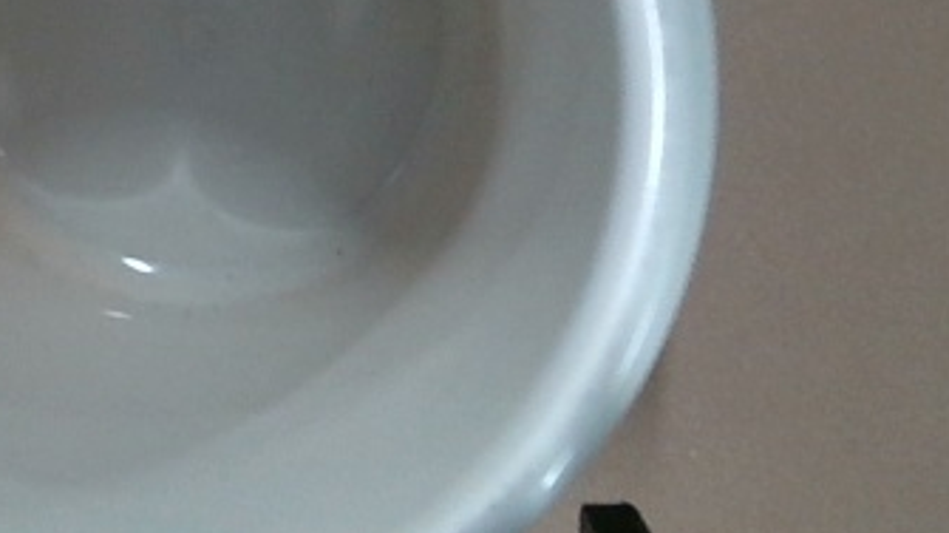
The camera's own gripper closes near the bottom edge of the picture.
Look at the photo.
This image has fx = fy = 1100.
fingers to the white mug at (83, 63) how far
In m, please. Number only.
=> 0.074
